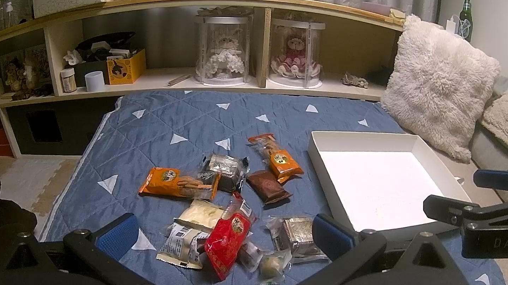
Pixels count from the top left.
In top-left-origin pixel coordinates, is the y of the red packet @ (225, 241) minus the y of the orange biscuit pack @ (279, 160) positive or negative?
A. positive B. negative
A. positive
If two balls were rolled at equal speed straight from the camera, one to the orange biscuit pack and one to the red packet @ (225, 241), which object would be hit later, the orange biscuit pack or the red packet @ (225, 241)?
A. the orange biscuit pack B. the red packet
A. the orange biscuit pack
If y coordinates were measured upward from the bottom edge of the photo, which of the red packet @ (225, 241) or the orange biscuit pack would have the smaller y?
A. the red packet B. the orange biscuit pack
A. the red packet
